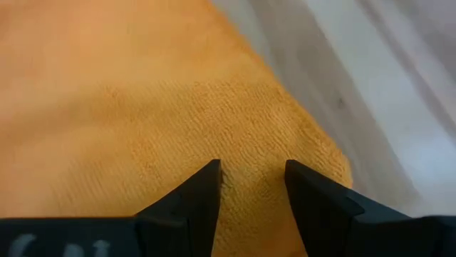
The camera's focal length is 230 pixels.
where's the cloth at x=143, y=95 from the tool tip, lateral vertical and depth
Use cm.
5.9 to the left, 3.0 up, 3.3 forward
